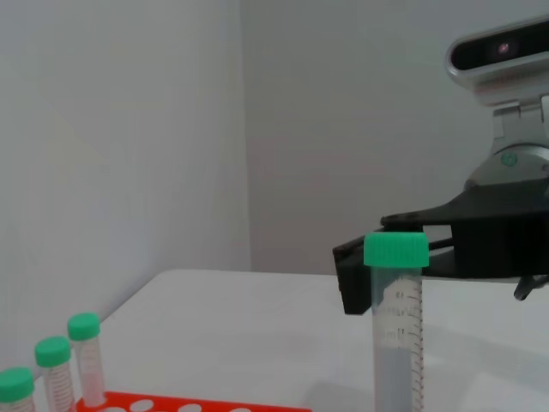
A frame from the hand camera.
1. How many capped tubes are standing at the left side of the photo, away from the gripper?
Three tubes
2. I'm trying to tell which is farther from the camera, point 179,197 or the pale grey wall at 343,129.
the pale grey wall at 343,129
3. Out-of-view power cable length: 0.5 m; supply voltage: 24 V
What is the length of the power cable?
0.5 m
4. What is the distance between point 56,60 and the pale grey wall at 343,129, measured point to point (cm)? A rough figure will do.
59 cm
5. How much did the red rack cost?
The photo can't tell us what the red rack cost.
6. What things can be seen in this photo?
There are clear tubes with green caps, a red rack with round holes, a black gripper, a camera-like device, a white table and pale walls.
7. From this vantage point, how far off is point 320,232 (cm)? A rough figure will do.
106 cm
